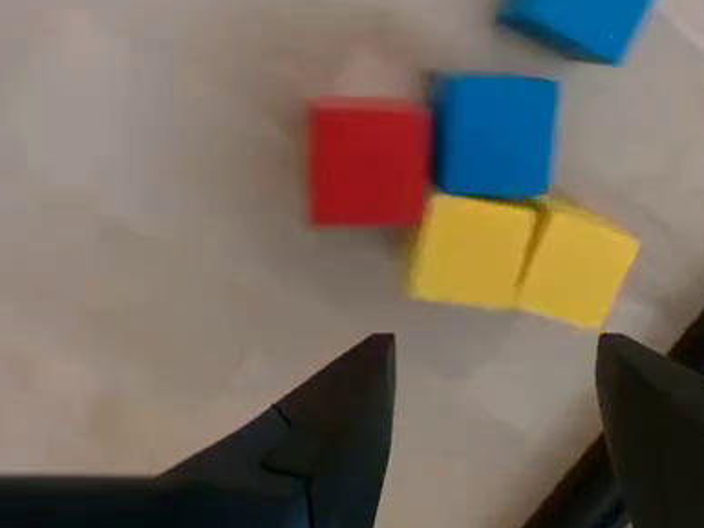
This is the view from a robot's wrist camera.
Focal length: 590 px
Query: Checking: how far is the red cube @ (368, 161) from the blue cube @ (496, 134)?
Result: 1.3 inches.
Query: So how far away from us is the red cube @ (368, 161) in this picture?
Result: 5.7 inches.
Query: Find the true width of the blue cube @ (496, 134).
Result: 1.2 inches.
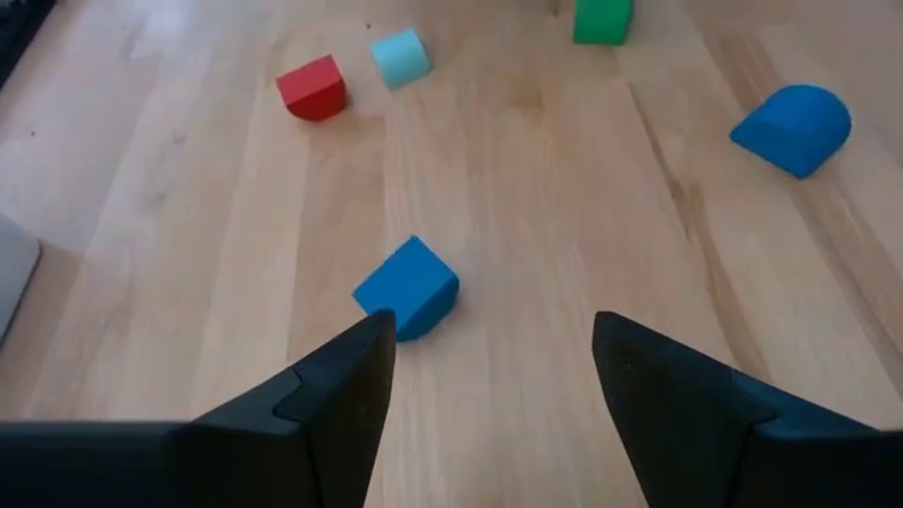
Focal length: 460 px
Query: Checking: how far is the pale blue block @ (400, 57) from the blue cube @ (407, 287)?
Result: 6.4 inches.
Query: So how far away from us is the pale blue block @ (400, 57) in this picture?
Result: 11.1 inches.
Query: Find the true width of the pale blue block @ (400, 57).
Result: 1.3 inches.
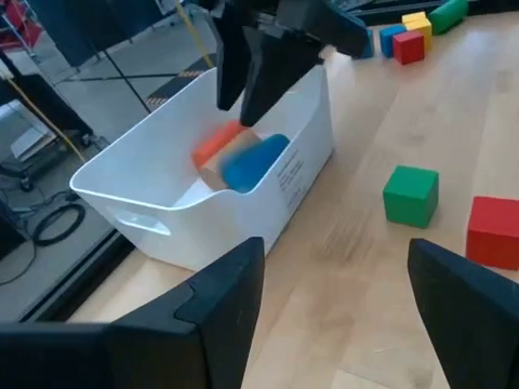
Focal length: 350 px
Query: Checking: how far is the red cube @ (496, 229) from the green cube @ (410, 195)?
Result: 2.2 inches.
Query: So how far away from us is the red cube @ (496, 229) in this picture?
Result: 7.6 inches.
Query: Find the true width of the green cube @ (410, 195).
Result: 1.5 inches.
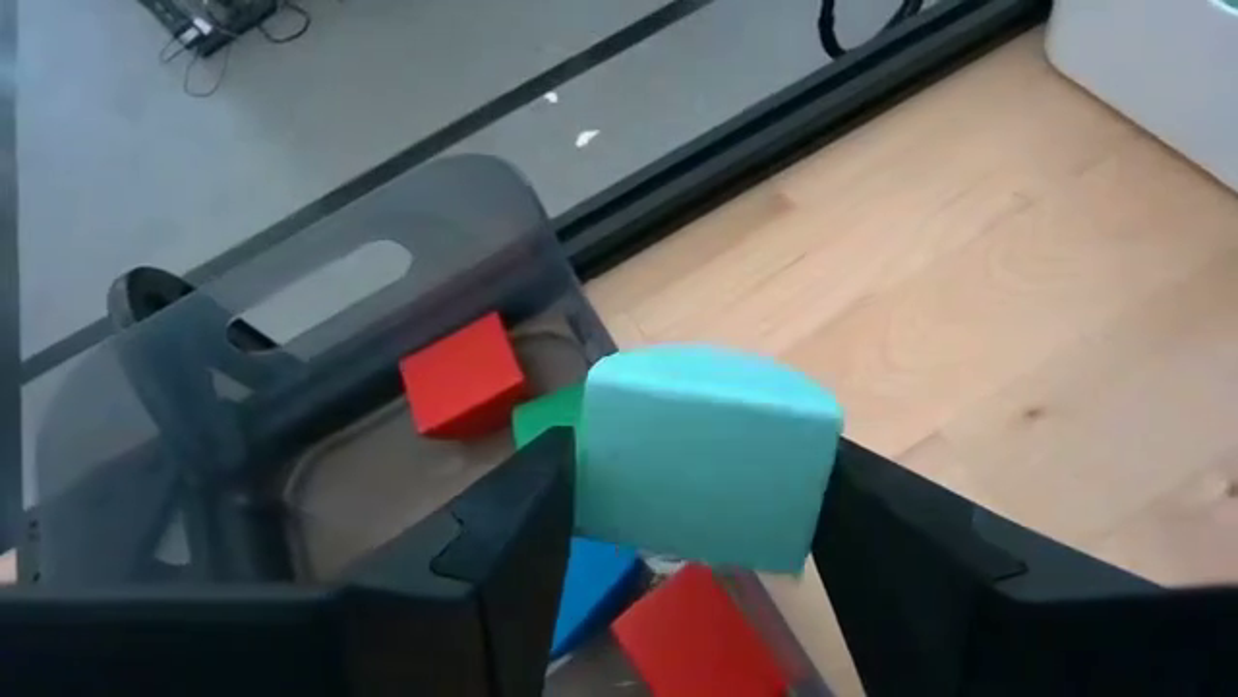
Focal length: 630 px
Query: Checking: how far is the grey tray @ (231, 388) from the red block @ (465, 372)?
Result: 2.8 inches.
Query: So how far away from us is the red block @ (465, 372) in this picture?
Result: 8.1 inches.
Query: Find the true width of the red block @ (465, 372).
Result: 1.5 inches.
